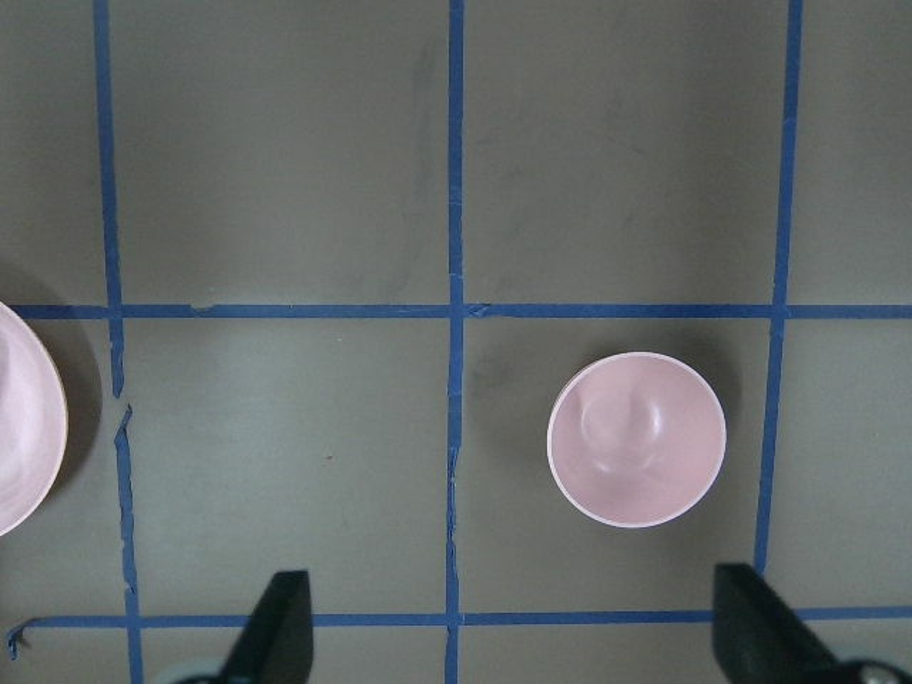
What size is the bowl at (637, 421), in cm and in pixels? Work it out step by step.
Real size ≈ 12.1 cm
Edges: (547, 439), (726, 439)
Size in pixels = 726 - 547 = 179 px
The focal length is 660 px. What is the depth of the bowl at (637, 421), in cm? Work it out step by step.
Depth = focal length × real size / size in pixels = 660 × 12.1 / 179 = 44.6 cm
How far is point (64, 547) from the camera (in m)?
0.498
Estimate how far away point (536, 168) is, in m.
0.468
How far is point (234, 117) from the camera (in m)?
0.458
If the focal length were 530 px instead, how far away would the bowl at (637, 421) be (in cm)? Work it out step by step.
Depth = focal length × real size / size in pixels = 530 × 12.1 / 179 = 35.8 cm
